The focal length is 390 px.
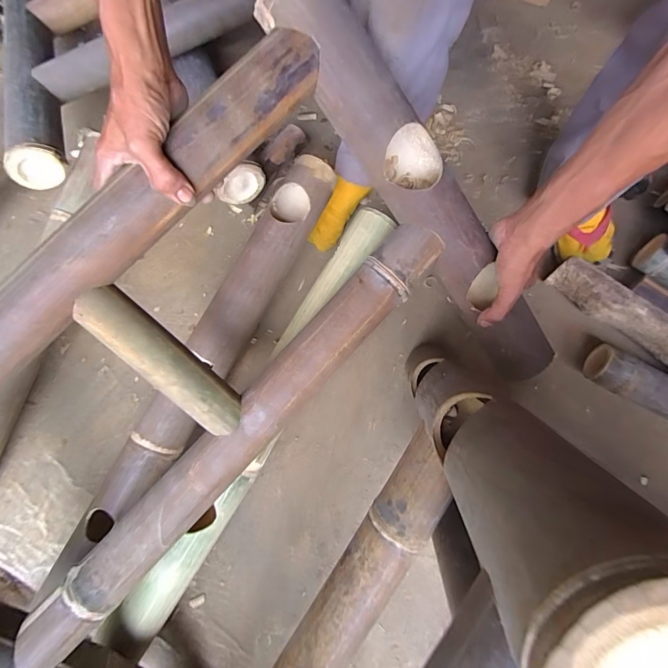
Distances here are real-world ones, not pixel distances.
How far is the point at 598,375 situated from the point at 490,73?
59.0cm

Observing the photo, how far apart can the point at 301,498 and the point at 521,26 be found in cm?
96.3

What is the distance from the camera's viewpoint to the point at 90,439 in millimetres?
585

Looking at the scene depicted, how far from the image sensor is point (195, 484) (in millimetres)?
394

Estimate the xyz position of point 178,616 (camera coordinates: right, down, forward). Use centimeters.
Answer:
(-20.3, 36.7, 52.4)

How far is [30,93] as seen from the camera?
21.46 inches

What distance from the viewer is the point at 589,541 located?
12.7 cm

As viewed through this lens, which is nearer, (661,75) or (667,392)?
(661,75)

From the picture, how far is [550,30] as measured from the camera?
2.490ft

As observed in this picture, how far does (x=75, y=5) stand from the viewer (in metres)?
0.653

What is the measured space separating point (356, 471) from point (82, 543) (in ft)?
1.160

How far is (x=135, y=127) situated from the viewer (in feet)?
0.957

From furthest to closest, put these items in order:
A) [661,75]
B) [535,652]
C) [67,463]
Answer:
1. [67,463]
2. [661,75]
3. [535,652]

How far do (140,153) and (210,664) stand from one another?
23.55 inches

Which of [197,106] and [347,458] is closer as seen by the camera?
[197,106]

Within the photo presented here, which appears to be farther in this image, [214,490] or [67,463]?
[67,463]

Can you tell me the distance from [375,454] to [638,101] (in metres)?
0.476

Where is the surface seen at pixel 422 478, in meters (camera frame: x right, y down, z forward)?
(0.078, 0.127, 0.351)

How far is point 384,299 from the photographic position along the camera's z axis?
0.414 meters

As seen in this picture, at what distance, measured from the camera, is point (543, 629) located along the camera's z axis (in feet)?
0.381

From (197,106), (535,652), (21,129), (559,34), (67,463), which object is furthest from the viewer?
(559,34)

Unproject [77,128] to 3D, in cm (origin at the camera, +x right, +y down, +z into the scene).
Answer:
(-45.4, -36.4, 68.6)

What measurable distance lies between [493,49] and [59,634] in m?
1.075
